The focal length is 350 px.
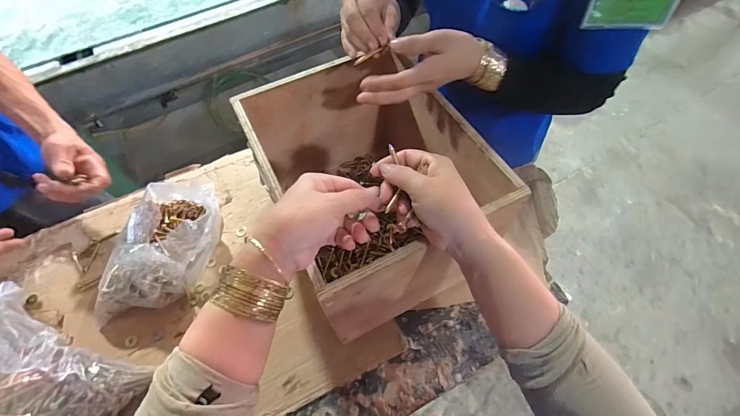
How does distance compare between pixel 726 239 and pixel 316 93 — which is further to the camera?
pixel 726 239

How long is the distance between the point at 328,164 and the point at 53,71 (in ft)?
3.766

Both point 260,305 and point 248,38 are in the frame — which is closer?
point 260,305

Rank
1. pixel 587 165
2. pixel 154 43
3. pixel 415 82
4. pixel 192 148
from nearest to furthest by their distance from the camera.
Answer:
pixel 415 82
pixel 154 43
pixel 587 165
pixel 192 148

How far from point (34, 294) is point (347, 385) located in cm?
57.0

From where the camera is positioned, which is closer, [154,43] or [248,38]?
[154,43]

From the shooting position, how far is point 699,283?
4.792 feet

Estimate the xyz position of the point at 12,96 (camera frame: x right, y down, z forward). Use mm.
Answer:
(-605, -189, 588)

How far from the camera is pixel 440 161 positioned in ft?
1.091

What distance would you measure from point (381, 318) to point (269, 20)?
1352mm

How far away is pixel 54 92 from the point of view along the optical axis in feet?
3.897

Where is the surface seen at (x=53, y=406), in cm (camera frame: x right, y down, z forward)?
(-40.2, 25.3, 44.1)

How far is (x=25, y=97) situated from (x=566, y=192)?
5.937ft

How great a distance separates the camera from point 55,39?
125.1 centimetres

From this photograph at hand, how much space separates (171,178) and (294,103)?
13.97 inches

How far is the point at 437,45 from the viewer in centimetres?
40.7

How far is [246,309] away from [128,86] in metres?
1.429

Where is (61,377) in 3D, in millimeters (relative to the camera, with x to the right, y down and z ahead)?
(-403, 222, 454)

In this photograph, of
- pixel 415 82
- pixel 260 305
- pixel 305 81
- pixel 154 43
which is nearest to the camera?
pixel 260 305

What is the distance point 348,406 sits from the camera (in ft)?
1.635

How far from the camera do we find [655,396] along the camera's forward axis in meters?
1.270

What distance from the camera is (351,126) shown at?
645 millimetres

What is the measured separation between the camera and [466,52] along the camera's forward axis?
0.417m
